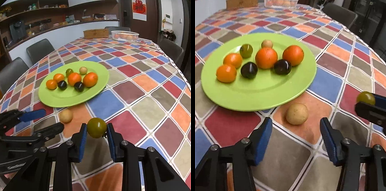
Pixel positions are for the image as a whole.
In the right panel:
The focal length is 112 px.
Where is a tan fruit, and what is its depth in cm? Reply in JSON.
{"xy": [297, 113], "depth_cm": 12.9}
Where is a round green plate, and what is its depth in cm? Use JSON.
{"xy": [261, 95], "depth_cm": 14.6}
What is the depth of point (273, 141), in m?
0.12
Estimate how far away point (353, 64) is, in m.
0.26
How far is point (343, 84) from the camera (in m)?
0.20
